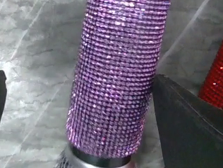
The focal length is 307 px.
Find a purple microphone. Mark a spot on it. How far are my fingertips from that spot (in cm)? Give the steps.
Where the fingertips would meet: pixel (77, 80), depth ≈ 14.9 cm
Purple microphone: pixel (123, 15), depth ≈ 13.3 cm
Ahead = object depth − fingertip depth = 13.3 − 14.9 = -1.6 cm
Right of the fingertips ≈ 2.1 cm
Down from the fingertips ≈ -3.0 cm
Total distance = √(ahead² + right² + down²) = √((-1.6)² + 2.1² + (-3.0)²) = 4.0 cm
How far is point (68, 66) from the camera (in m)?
0.18
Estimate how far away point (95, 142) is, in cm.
14.7
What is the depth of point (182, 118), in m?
0.10
